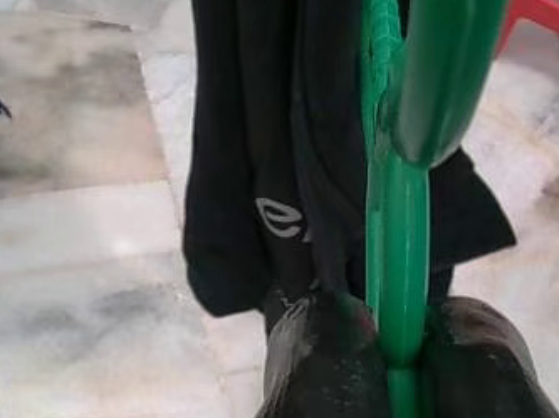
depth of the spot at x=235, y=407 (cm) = 82
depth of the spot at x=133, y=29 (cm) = 112
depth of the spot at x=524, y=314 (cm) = 87
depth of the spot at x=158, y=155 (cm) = 101
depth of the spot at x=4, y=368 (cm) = 87
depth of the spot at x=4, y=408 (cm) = 85
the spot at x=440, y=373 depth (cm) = 7
